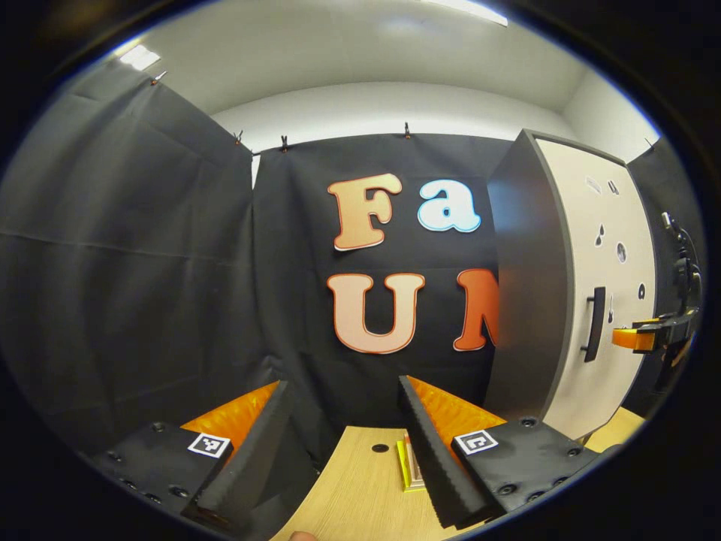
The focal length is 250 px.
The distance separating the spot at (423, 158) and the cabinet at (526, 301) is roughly 74 cm.
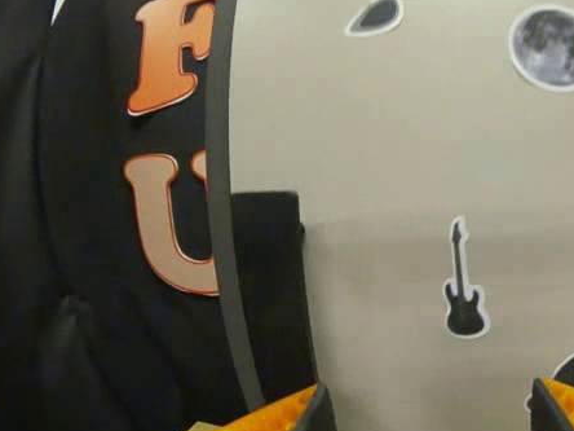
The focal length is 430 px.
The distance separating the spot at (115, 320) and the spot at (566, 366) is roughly 64 cm.
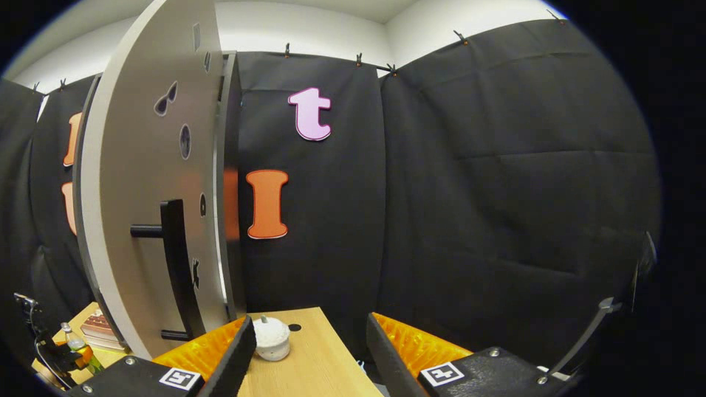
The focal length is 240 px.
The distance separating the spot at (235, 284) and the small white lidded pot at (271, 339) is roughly 25 cm.
